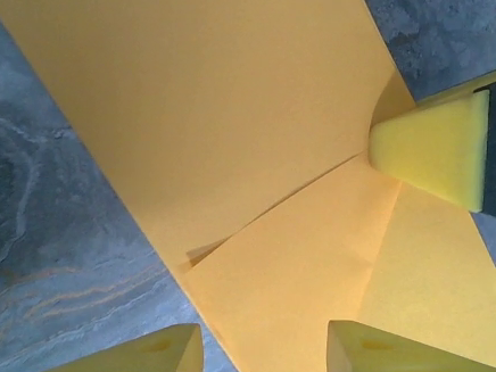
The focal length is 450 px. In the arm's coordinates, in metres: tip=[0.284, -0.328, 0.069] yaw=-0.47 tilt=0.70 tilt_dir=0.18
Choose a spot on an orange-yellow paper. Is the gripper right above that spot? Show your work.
Orange-yellow paper: at (203, 40)
Spot straight below the gripper: (165, 285)
Gap right in the picture: about 0.010 m
Gap up in the picture: about 0.075 m
Picture right, in the arm's axes = (cos(yaw), sin(yaw)) = (cos(-0.47), sin(-0.47)) = (0.892, -0.453)
Picture up, in the arm's axes = (-sin(yaw), cos(yaw)) = (0.453, 0.892)
Move = gap right * picture right + gap up * picture up = 0.010 * (0.892, -0.453) + 0.075 * (0.453, 0.892) = (0.043, 0.062) m
Goal = tip + move = (0.284, -0.328) + (0.043, 0.062) = (0.327, -0.266) m
Length of the move = sqrt(0.043^2 + 0.062^2) = 0.075 m
Lined up (within 0.02 m)? 0.075 >= 0.02, so no
